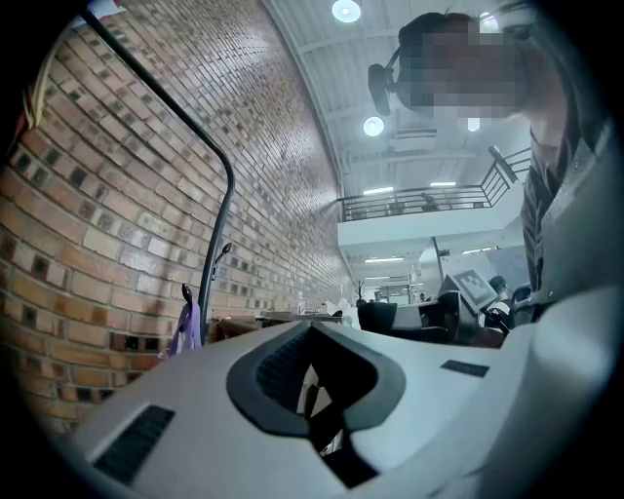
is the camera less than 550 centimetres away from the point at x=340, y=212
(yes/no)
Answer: yes
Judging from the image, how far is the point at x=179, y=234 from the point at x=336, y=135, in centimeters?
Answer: 511.8 centimetres
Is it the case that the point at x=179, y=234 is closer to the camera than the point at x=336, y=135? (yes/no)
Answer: yes
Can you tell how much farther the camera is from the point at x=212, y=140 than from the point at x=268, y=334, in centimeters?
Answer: 24.0 centimetres
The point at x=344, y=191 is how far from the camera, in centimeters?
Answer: 527.1 centimetres
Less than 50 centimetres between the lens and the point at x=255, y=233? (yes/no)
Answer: no
